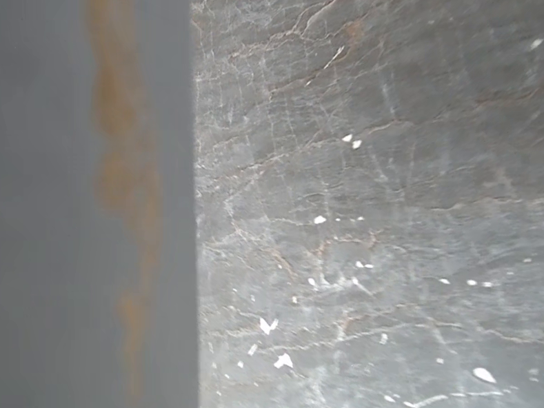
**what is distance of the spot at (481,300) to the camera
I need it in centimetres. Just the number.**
27.8

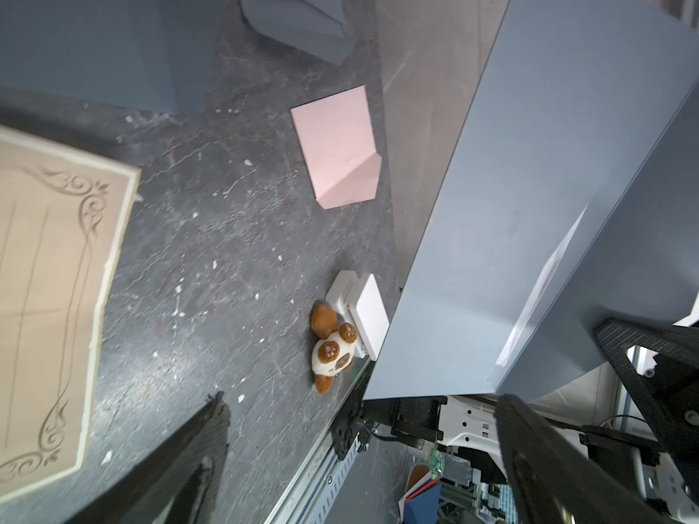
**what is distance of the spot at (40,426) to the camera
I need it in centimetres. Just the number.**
18.3

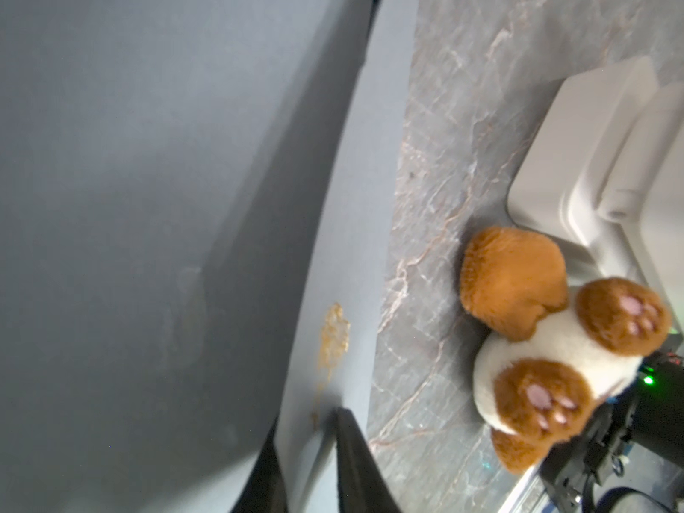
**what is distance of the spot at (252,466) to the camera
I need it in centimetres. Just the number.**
6.7

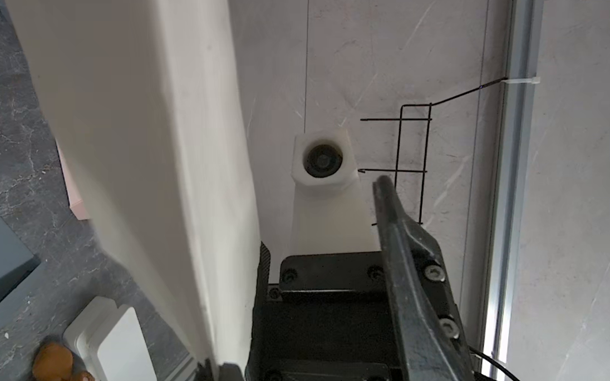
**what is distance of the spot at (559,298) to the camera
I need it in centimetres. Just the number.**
62.6

